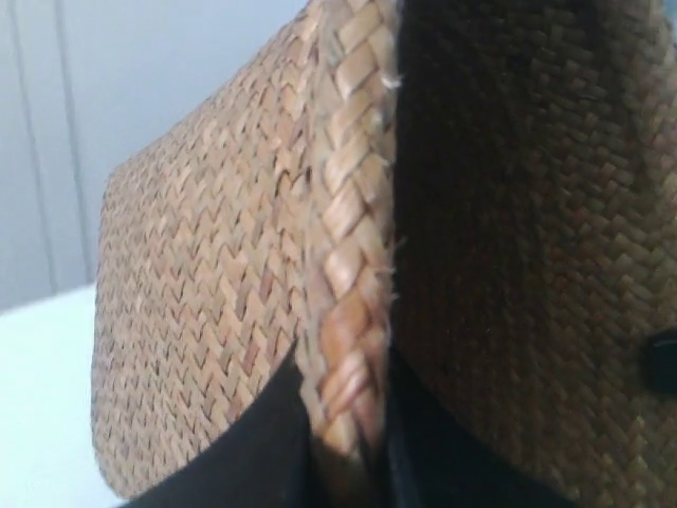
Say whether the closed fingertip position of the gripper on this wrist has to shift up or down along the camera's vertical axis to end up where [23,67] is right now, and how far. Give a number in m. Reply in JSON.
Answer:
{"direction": "up", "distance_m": 0.214}

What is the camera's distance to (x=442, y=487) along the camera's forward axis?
0.063m

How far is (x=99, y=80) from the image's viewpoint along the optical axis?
636 millimetres

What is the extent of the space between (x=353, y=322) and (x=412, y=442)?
0.060ft

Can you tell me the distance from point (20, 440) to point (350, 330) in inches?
22.91

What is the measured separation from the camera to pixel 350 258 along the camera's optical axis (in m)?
0.076

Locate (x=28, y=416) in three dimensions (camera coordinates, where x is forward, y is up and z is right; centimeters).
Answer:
(55.1, -19.5, -32.3)

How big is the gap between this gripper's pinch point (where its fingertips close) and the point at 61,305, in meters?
0.714

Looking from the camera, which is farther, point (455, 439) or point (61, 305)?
point (61, 305)

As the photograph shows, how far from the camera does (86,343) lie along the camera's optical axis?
0.663 m

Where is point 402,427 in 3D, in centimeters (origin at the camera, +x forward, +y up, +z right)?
(7.8, -2.9, 1.0)

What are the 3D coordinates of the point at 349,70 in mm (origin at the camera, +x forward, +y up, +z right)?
(82, 25, 2)

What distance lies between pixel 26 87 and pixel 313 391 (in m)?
0.649

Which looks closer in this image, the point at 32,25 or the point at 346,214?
the point at 346,214

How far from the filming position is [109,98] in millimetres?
650

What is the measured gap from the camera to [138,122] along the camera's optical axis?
680mm

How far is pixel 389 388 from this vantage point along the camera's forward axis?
0.087m

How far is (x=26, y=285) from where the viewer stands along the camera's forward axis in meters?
0.674

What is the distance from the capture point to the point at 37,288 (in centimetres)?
68.4

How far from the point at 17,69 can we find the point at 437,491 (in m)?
0.671

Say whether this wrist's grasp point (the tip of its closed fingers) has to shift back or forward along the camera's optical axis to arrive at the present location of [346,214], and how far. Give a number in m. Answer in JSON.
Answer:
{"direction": "back", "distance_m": 0.042}

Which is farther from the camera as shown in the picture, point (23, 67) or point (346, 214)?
point (23, 67)

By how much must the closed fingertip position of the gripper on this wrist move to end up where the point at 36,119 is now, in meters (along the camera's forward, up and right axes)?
(0.492, 0.161, -0.350)

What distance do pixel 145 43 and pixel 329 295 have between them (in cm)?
66.7

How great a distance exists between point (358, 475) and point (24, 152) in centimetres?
66.9
